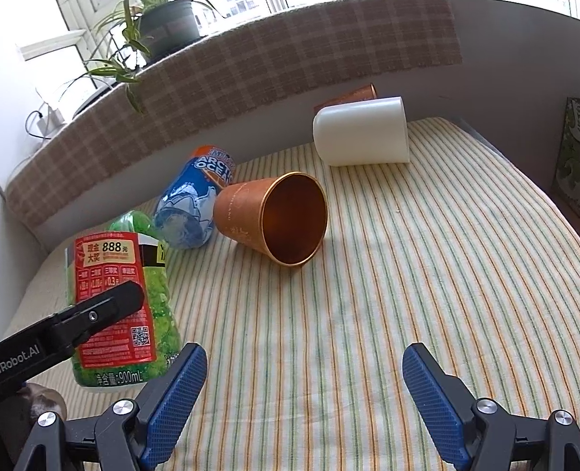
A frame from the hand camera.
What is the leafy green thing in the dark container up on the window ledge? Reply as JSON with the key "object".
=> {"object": "potted plant"}
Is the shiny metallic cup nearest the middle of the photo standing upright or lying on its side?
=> It is lying on its side.
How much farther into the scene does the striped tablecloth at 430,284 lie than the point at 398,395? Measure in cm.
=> The striped tablecloth at 430,284 is 4.6 centimetres farther back.
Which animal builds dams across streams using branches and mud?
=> The beaver
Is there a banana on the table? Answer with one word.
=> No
